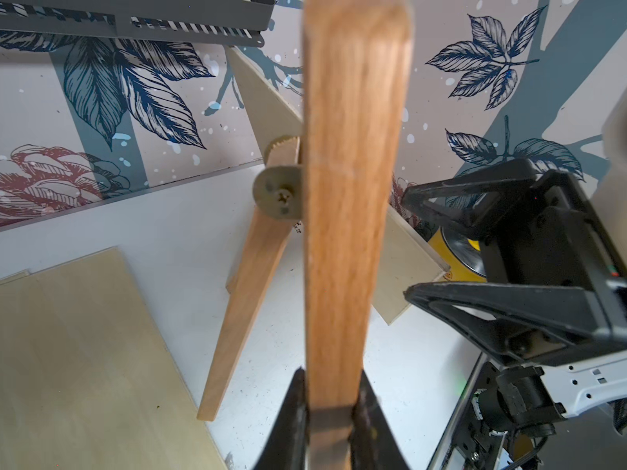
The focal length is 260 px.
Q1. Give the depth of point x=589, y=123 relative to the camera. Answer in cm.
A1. 43.9 centimeters

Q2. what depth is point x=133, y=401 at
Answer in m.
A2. 0.372 meters

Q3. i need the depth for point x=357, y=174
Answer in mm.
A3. 47 millimeters

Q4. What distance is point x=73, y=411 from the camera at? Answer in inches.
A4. 13.8 inches

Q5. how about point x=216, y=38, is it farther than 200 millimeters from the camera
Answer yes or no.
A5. yes

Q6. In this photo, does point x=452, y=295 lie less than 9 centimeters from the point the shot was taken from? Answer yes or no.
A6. no

